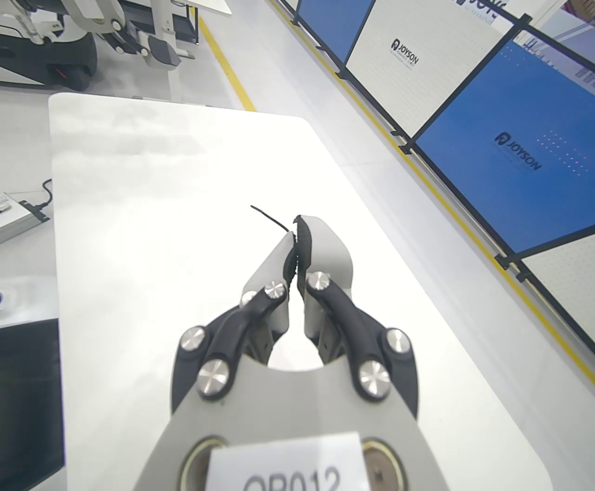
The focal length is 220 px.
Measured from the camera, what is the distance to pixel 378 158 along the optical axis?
1982 millimetres

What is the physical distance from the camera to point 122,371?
0.233m

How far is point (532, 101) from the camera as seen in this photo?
1.477 metres

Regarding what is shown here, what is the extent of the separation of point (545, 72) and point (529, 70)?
0.097 meters

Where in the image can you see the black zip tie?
[269,217]

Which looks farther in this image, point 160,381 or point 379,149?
point 379,149

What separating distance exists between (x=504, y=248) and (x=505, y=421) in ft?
6.587

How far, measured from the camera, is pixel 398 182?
1895 millimetres

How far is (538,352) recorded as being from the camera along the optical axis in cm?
145.2

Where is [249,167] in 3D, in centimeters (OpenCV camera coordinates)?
(-11.4, -15.1, 46.7)

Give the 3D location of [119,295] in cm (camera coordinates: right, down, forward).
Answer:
(-23.5, 7.9, 26.6)

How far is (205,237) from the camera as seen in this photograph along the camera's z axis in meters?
0.350

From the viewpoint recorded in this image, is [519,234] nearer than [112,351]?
No

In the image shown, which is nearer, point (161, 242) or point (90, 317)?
point (90, 317)

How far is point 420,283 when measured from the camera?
4.613ft

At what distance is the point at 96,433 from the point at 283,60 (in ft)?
9.890

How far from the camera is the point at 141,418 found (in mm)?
220

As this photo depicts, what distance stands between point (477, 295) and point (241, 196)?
186.5cm
